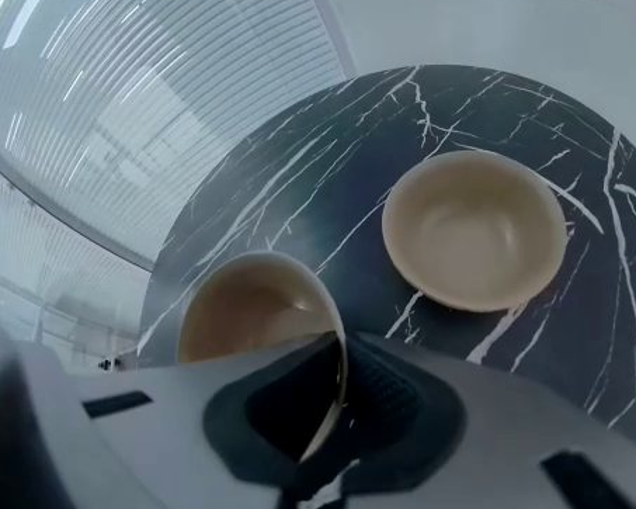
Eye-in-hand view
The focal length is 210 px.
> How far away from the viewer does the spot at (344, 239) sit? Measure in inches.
8 inches
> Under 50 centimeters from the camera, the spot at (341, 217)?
yes
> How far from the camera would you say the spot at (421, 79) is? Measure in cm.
28 centimeters
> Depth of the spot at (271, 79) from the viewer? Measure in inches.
17 inches
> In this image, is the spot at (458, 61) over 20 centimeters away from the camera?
yes
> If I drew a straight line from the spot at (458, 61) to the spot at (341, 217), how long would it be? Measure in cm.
66 centimeters
